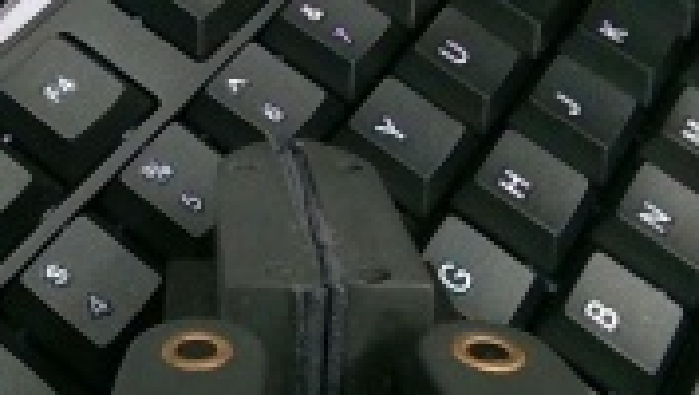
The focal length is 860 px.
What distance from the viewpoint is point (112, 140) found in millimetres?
118

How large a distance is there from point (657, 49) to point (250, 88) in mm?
70

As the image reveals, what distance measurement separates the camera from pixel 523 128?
135 mm

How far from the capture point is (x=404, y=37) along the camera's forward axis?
14.2cm

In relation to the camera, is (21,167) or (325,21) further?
(325,21)

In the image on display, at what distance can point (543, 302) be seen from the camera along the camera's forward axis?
5.00 inches

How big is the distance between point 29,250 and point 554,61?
0.286ft

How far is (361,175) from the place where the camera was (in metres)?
0.10

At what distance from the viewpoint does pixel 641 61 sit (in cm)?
14.8

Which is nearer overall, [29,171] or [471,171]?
[29,171]

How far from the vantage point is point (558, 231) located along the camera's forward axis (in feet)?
0.42

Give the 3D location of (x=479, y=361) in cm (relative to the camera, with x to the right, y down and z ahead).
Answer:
(1.0, 1.3, 6.9)

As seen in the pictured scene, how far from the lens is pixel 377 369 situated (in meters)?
0.08

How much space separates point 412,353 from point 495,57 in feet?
0.26

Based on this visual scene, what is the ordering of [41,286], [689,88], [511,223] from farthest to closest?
[689,88] → [511,223] → [41,286]

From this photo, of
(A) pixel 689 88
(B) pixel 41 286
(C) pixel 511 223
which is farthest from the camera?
(A) pixel 689 88

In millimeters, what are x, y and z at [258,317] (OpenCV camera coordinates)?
(-8, 10, 74)

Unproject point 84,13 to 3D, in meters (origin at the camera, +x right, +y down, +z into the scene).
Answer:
(-0.041, -0.028, 0.127)

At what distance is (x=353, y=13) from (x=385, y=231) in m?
0.06

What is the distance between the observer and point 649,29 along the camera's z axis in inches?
5.99

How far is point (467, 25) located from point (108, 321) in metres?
0.07

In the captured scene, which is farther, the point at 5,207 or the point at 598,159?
the point at 598,159

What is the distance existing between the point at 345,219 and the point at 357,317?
0.044 ft
